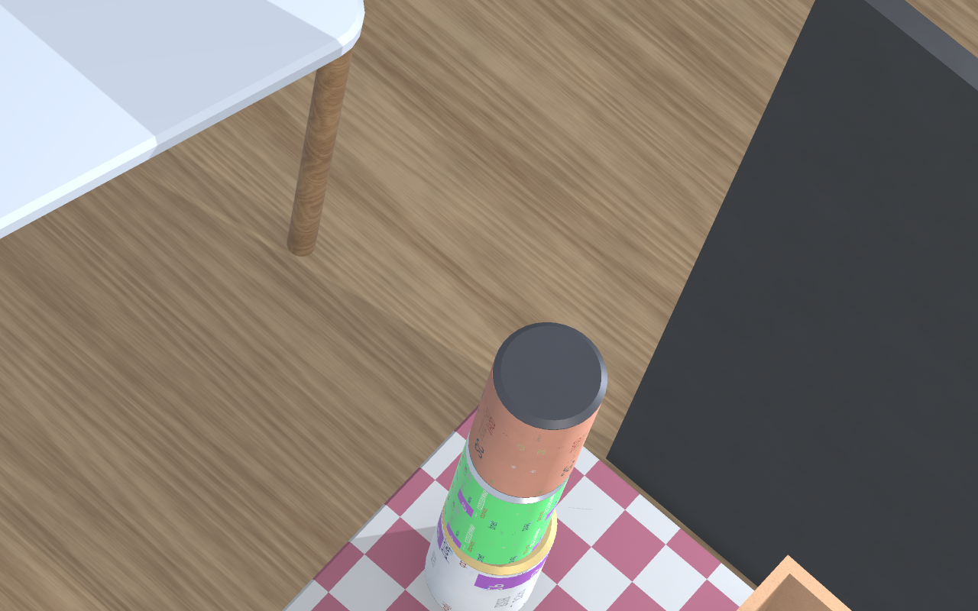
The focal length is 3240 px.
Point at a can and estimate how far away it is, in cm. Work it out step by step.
Location: (536, 409)
Edge pixels: (484, 389), (588, 430)
Span in pixels = √((588 - 484)² + (430 - 389)²) = 112 px
True span ≈ 6.4 cm
Depth = focal length × true span / span in pixels = 3240 × 6.4 / 112 = 185.1 cm
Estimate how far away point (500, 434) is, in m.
1.865
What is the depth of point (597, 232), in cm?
318.8
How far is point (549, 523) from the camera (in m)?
2.064
